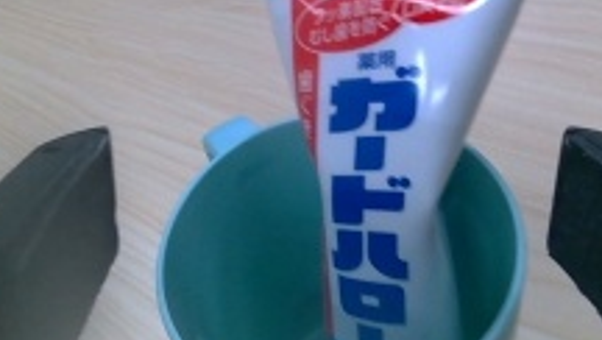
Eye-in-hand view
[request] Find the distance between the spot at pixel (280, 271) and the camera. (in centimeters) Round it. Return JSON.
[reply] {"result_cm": 21}
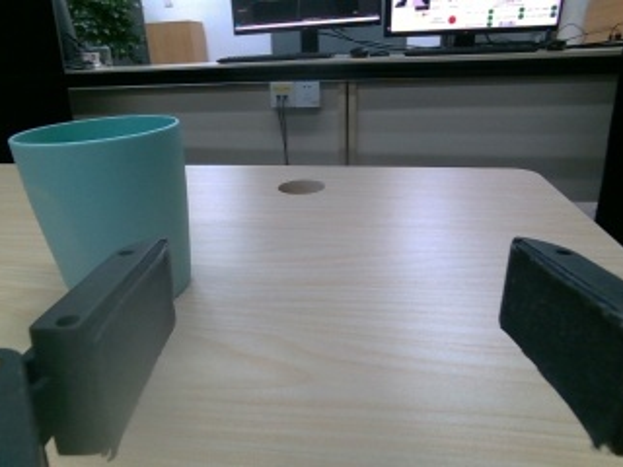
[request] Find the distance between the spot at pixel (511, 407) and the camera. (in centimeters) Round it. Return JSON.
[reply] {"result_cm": 17}
